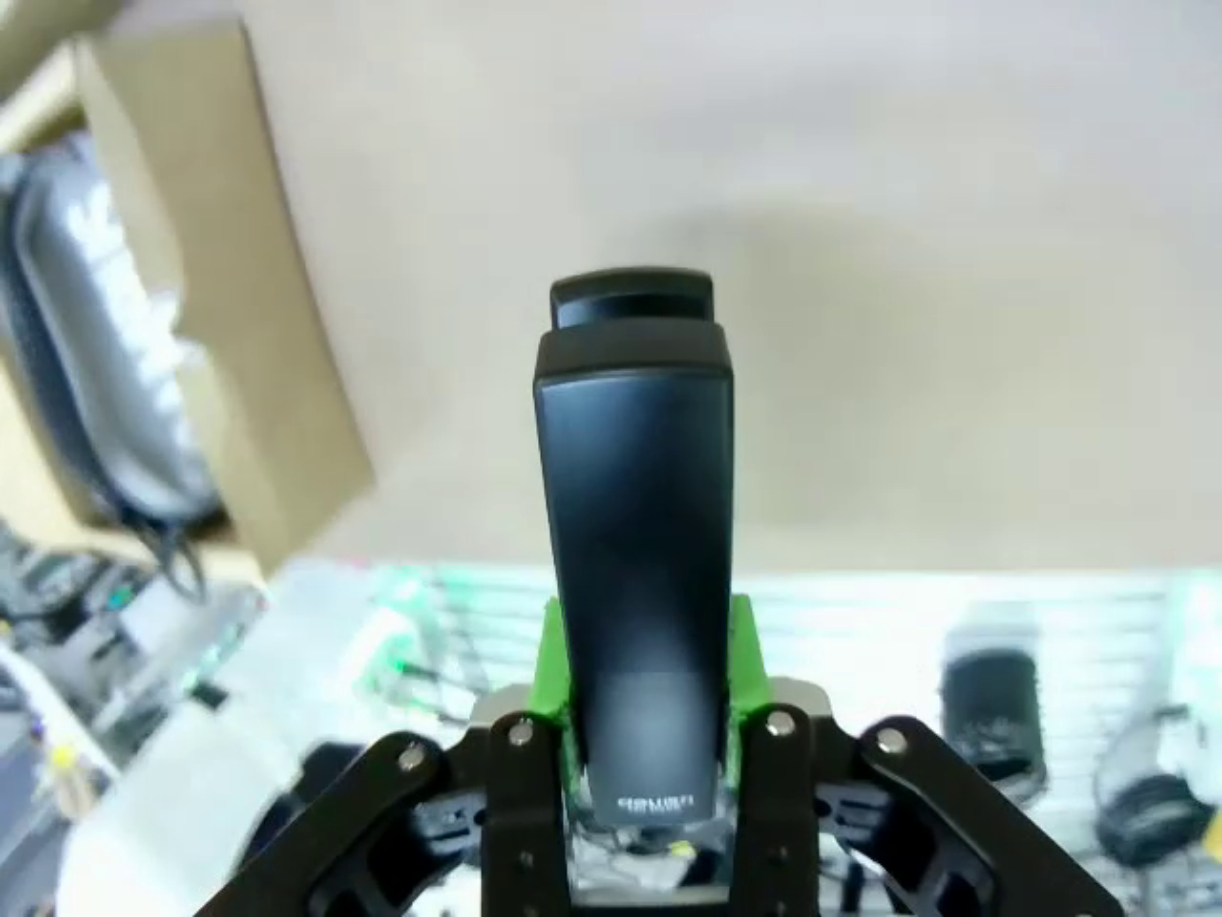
<question>The black stapler at (634, 497) width? [cm] Leave out the unit.</question>
<answer>2.8</answer>
